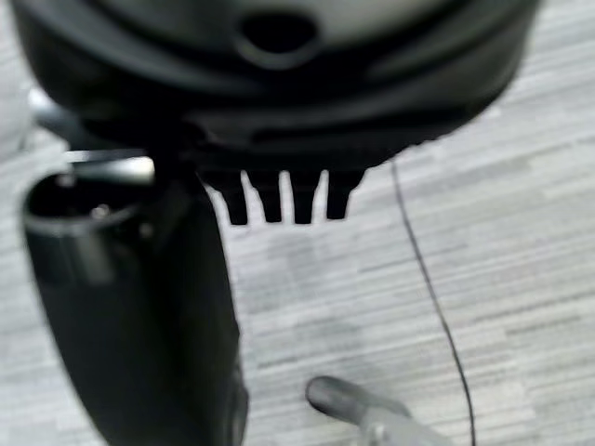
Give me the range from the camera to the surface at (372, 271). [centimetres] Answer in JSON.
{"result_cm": 58.5}
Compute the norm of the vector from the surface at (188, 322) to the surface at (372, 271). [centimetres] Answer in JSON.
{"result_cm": 55.4}
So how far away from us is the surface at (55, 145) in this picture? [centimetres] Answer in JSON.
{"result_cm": 89.4}
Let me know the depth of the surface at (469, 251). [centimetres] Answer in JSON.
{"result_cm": 57.5}
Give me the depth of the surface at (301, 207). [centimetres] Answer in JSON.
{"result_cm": 17.9}
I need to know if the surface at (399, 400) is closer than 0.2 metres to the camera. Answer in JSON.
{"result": false}
